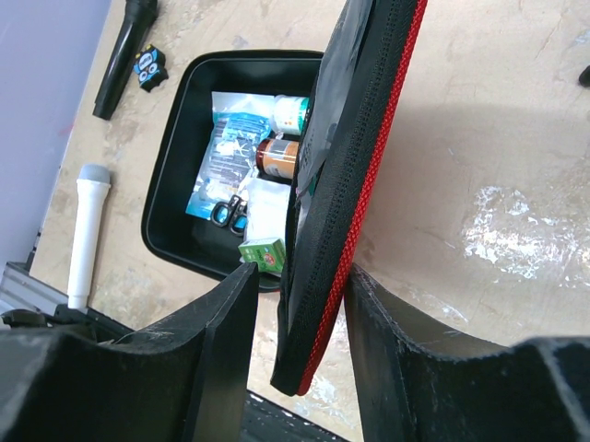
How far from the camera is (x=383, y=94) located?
0.11 m

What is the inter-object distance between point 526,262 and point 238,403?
32.3 centimetres

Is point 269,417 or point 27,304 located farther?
point 27,304

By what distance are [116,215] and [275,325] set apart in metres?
0.34

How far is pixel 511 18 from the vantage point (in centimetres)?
37.5

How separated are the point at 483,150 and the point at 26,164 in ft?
2.56

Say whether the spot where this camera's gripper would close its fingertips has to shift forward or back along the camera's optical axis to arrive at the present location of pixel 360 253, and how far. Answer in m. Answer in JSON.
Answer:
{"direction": "forward", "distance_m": 0.255}

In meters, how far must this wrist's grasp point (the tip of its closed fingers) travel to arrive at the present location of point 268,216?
0.27

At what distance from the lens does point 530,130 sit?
13.81 inches

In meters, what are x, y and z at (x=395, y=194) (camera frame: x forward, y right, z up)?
(0.399, 0.102, 0.035)

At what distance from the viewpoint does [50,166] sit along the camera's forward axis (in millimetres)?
721

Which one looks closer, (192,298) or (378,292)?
(378,292)

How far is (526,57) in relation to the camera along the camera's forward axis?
363mm

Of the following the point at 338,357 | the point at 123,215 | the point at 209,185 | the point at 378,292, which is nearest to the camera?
the point at 378,292

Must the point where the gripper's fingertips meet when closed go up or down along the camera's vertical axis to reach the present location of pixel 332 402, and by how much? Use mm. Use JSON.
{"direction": "down", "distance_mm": 174}

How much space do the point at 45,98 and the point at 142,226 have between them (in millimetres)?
463

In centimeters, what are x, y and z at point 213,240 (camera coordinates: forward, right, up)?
(48.9, -12.0, -1.9)

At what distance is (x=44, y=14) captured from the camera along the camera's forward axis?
66.2 centimetres

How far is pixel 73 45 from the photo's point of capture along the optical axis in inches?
27.99

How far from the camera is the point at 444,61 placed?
1.307ft

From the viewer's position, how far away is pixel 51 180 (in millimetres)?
728

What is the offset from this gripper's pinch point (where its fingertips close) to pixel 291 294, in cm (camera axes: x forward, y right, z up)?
(-1.9, -0.2, -0.6)

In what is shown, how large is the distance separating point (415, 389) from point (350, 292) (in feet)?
0.23

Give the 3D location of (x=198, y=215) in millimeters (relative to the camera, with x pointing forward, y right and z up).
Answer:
(483, -138, 14)

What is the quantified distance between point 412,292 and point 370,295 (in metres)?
0.29

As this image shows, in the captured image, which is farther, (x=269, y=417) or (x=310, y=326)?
(x=269, y=417)

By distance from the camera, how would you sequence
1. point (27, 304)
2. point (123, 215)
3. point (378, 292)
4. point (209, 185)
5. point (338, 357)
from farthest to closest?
point (27, 304) → point (123, 215) → point (209, 185) → point (338, 357) → point (378, 292)
